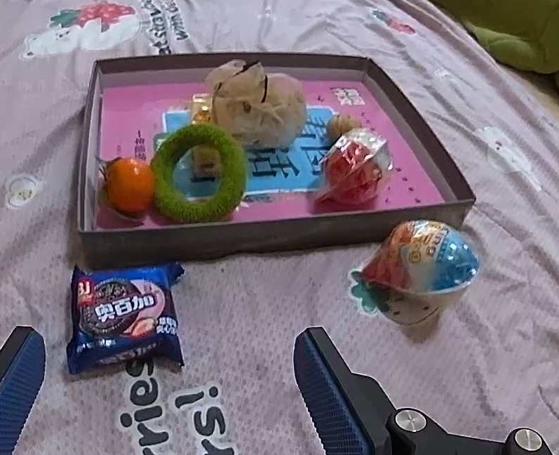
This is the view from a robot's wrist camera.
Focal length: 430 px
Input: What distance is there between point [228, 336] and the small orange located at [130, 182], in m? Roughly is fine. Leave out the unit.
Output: 0.12
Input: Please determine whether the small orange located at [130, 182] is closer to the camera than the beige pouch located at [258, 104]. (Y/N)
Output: Y
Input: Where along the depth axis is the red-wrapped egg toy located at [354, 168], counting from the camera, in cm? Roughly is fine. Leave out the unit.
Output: 30
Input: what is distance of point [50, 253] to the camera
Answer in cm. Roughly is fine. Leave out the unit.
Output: 26
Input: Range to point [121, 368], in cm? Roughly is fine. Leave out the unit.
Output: 22
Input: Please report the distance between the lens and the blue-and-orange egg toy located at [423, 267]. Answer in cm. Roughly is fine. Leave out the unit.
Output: 25
